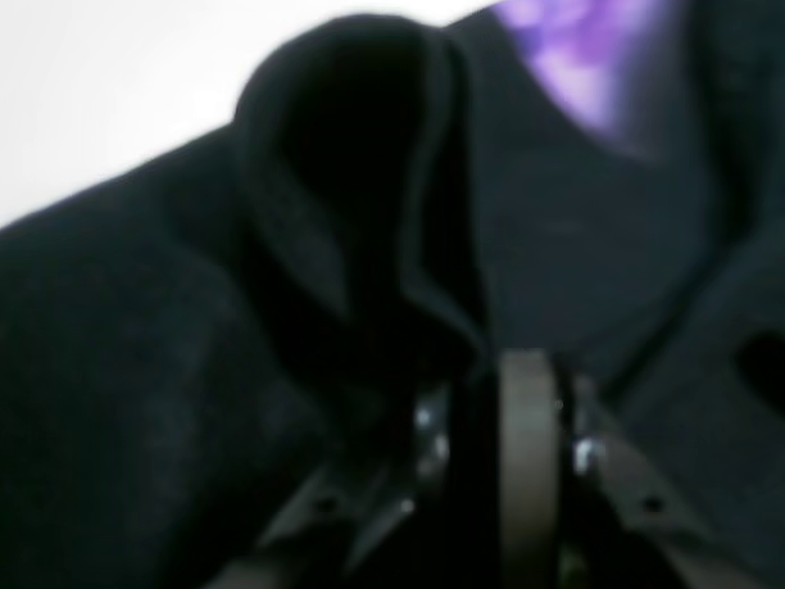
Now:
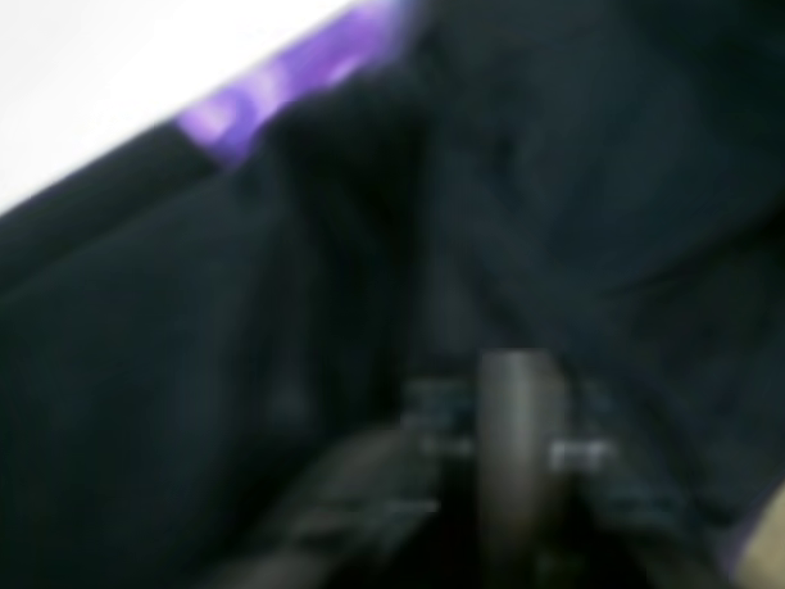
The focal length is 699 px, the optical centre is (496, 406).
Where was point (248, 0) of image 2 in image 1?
out of view
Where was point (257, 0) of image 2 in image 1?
out of view
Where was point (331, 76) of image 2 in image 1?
out of view
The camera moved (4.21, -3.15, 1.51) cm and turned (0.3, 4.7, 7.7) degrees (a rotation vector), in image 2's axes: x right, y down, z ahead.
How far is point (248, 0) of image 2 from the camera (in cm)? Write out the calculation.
Same point in image 1: out of view, so can't triangulate
Depth by eye ≈ 15.6 cm
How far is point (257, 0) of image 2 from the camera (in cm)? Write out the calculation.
Same point in image 1: out of view, so can't triangulate
Depth by eye ≈ 15.7 cm
